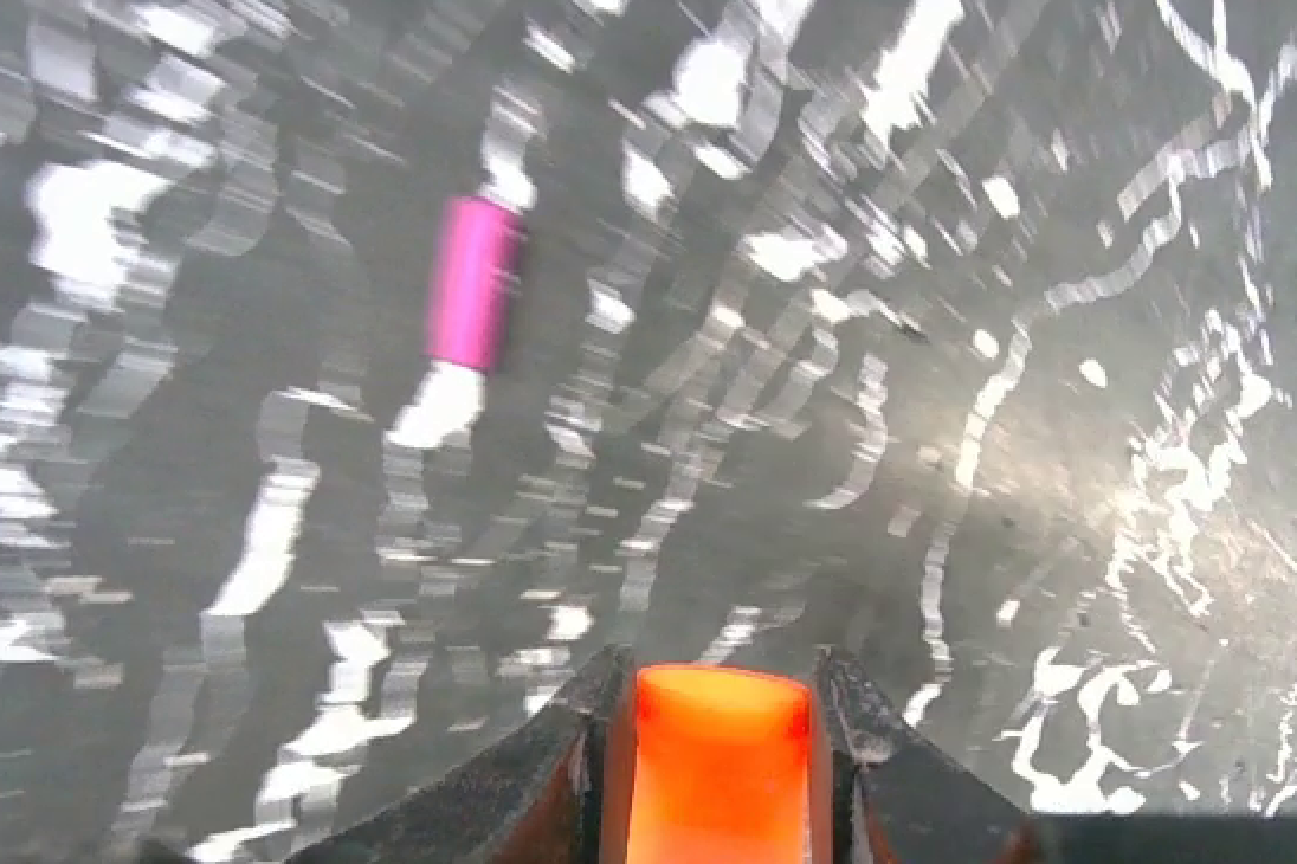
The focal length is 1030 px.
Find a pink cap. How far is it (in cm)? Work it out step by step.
Position in the image: (476, 240)
Edge pixels: (456, 364), (485, 198)
Size in the image = sqrt((485 - 456)**2 + (364 - 198)**2) = 169 px
Physical size ~ 4.4 cm
Distance from the camera = focal length * physical size / size in the image = 1030 * 4.4 / 169 = 26.8 cm
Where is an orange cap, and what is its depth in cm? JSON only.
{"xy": [720, 716], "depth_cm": 13.9}
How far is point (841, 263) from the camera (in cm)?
26.0
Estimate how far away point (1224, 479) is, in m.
0.244
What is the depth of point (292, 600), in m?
0.288
